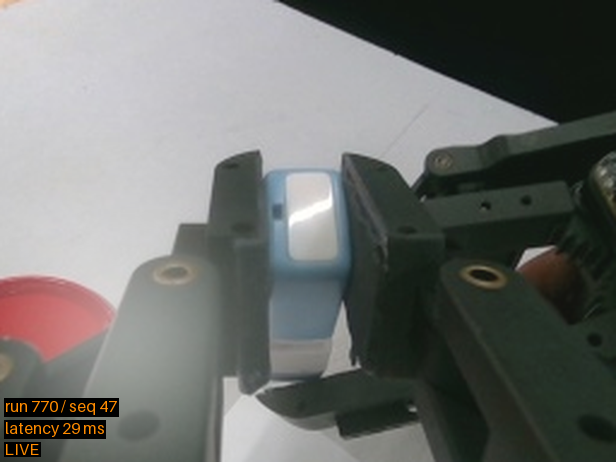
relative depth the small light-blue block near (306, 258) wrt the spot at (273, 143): -22.9 cm
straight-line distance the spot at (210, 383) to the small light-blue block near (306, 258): 4.5 cm
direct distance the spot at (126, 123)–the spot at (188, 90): 5.9 cm
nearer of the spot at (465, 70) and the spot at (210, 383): The spot at (210, 383)
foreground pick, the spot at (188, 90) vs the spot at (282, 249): The spot at (282, 249)
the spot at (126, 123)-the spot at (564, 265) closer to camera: The spot at (564, 265)
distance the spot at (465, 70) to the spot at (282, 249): 62.8 cm
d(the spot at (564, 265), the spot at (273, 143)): 20.9 cm
